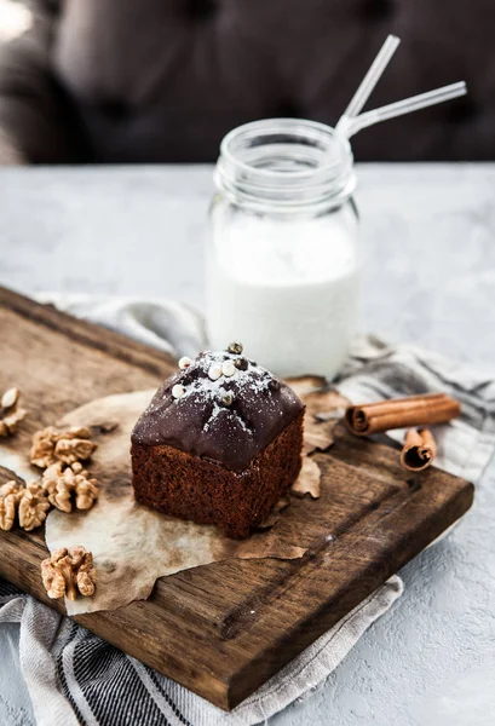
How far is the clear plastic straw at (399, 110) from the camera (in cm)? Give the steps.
Endpoints: (335, 131), (465, 82)
True size ≈ 6.7 cm
Size in pixels = √((465 − 335)² + (131 − 82)²) = 139 px
Focal length ≈ 1660 px
Distance = focal length × true size / size in pixels = 1660 × 6.7 / 139 = 80.0 cm
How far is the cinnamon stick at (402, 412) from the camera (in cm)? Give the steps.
Endpoints: (345, 421), (460, 404)
True size ≈ 5.6 cm
Size in pixels = √((460 − 345)² + (421 − 404)²) = 116 px
Distance = focal length × true size / size in pixels = 1660 × 5.6 / 116 = 80.1 cm
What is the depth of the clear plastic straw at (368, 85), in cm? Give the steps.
Endpoints: (396, 36), (339, 133)
True size ≈ 5.4 cm
Size in pixels = √((396 − 339)² + (133 − 36)²) = 113 px
Distance = focal length × true size / size in pixels = 1660 × 5.4 / 113 = 79.3 cm
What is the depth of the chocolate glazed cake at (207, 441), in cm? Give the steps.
Endpoints: (233, 343), (233, 539)
True size ≈ 8.4 cm
Size in pixels = 539 − 343 = 196 px
Distance = focal length × true size / size in pixels = 1660 × 8.4 / 196 = 71.1 cm
